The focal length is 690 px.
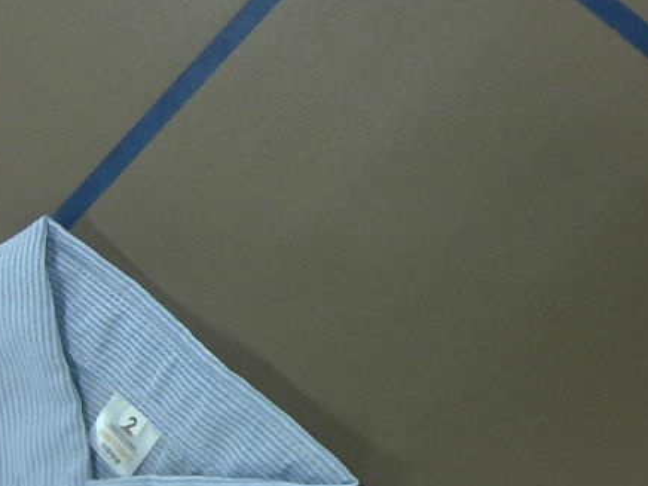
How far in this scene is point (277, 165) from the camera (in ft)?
0.894

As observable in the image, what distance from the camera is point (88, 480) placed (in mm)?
271

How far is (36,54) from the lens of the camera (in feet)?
0.996

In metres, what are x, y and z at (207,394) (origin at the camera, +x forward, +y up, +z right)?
(0.265, -0.057, -0.044)

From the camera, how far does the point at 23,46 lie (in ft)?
1.002

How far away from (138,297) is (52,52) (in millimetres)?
113

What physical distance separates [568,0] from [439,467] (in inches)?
7.08

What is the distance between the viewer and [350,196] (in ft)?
0.866

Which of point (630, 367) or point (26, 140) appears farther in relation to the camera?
point (26, 140)

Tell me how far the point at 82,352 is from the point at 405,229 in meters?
0.137

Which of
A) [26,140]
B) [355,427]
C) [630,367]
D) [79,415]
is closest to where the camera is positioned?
[630,367]

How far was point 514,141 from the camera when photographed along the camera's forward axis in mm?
251

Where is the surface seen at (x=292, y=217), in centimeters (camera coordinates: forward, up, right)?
(26.9, 1.0, -1.2)

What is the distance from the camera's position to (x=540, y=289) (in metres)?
0.243

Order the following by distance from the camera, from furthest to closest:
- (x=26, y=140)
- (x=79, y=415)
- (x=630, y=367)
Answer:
(x=26, y=140) → (x=79, y=415) → (x=630, y=367)

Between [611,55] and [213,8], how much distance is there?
159 mm

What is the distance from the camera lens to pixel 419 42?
0.867 feet

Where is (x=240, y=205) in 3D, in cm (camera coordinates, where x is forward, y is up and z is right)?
(27.4, 1.5, -3.3)

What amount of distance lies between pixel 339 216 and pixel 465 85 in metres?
0.069

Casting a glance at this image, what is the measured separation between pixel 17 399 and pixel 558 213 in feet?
0.726

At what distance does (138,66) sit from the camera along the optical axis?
0.956ft

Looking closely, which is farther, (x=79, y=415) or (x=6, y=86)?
(x=6, y=86)

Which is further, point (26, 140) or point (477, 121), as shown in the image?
point (26, 140)
